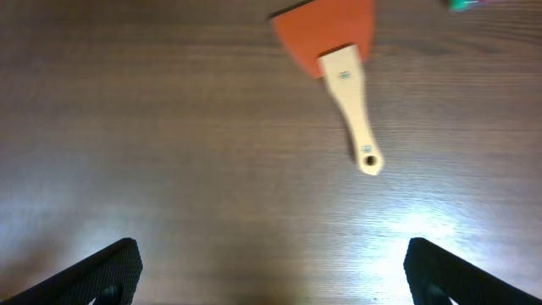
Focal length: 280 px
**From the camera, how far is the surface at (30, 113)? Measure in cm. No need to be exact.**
The depth is 32 cm.

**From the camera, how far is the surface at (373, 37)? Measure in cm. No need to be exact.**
The depth is 27 cm.

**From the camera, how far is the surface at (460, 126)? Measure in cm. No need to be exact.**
The depth is 28 cm.

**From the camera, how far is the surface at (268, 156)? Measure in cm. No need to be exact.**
The depth is 30 cm.

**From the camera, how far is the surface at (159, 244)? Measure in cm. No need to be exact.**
The depth is 34 cm.

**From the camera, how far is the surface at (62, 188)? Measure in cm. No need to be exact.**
The depth is 33 cm.

